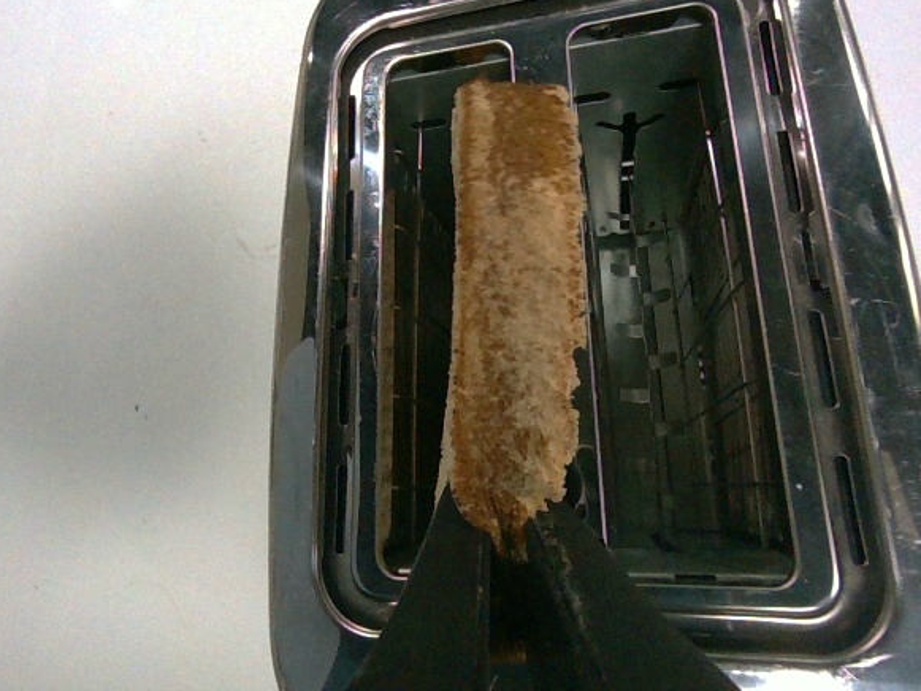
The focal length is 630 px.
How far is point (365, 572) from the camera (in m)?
0.150
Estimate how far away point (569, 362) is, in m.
0.089
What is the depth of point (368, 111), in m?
0.186
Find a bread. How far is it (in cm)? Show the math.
Position in the image: (511, 438)
Edges: (453, 317), (584, 322)
Span in the image = √((584 - 453)² + (322 - 317)²) = 131 px
True span ≈ 1.9 cm
Depth = focal length · true span / span in the image = 630 · 1.9 / 131 = 9.1 cm
